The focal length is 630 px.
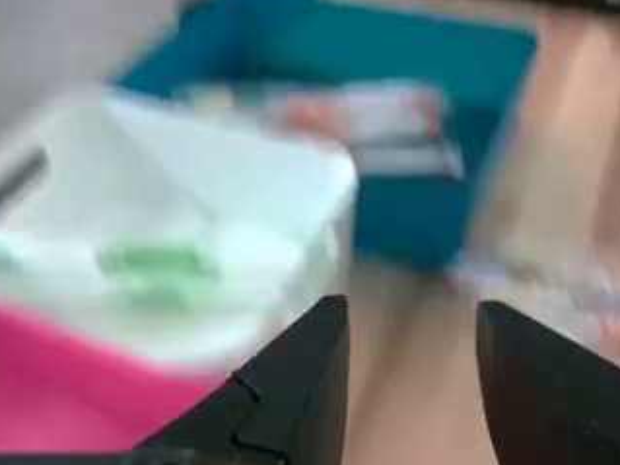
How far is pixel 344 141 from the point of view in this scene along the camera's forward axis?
1.435ft

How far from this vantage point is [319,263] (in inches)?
11.70

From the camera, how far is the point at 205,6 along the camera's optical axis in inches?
18.98

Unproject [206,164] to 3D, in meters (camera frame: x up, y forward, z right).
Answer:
(0.040, 0.376, -0.060)

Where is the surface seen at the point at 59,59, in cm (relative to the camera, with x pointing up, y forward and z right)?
(60.6, 224.2, -87.0)

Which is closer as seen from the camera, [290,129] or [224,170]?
[224,170]

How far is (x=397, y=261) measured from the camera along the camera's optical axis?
0.374 m

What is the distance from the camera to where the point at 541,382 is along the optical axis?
76 mm

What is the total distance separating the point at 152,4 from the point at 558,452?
2631 millimetres

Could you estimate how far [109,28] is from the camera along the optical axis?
7.761ft

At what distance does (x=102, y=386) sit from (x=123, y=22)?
2329 mm

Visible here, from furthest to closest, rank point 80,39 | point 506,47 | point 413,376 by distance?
1. point 80,39
2. point 506,47
3. point 413,376

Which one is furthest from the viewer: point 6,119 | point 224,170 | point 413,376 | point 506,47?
point 6,119

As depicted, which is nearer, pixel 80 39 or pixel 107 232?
pixel 107 232

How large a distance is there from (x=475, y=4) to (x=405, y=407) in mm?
410

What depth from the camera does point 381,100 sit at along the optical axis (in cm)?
45.4

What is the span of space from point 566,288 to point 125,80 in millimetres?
308

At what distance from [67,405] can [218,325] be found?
0.276ft

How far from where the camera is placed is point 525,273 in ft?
1.171

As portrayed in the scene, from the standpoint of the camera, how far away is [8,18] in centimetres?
248.5

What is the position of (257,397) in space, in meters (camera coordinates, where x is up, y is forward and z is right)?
(-0.018, 0.071, -0.006)

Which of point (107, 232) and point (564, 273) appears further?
point (107, 232)

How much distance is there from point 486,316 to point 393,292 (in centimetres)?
26.4
